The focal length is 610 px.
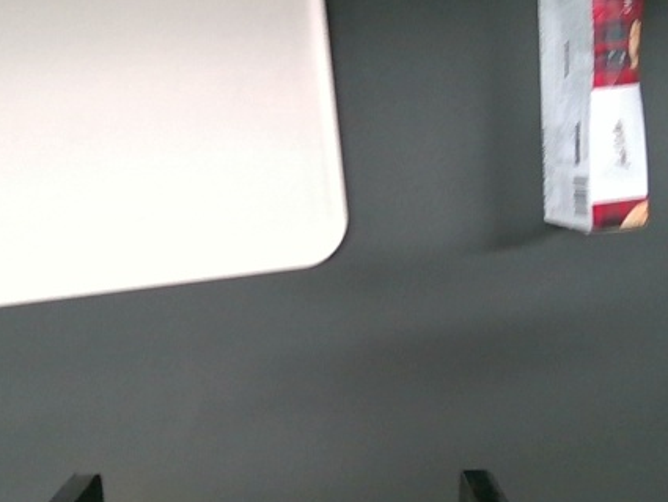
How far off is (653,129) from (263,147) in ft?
0.98

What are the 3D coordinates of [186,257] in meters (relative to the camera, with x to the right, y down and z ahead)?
(-0.113, 0.005, 0.464)

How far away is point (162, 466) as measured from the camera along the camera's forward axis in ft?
1.58

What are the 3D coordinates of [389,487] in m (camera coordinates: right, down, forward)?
(0.046, 0.198, 0.503)

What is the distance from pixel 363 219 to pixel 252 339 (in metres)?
0.13

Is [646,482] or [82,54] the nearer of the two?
[82,54]

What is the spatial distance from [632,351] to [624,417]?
57mm

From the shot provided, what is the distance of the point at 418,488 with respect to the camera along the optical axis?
505mm

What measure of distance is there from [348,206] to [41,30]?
0.844 ft

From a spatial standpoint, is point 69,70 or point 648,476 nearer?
point 69,70

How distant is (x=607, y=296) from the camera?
1.641ft

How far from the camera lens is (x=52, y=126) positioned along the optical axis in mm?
451

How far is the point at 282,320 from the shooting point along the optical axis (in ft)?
1.56

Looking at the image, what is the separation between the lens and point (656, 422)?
1.686 feet

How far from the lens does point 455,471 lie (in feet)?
1.66

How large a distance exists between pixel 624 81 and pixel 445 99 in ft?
0.41

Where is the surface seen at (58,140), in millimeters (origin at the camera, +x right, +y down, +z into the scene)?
(-205, -82, 453)

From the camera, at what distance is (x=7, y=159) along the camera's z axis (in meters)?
0.45

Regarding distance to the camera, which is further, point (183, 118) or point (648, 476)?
point (648, 476)

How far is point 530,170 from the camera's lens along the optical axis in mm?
480

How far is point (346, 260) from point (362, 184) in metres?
0.06
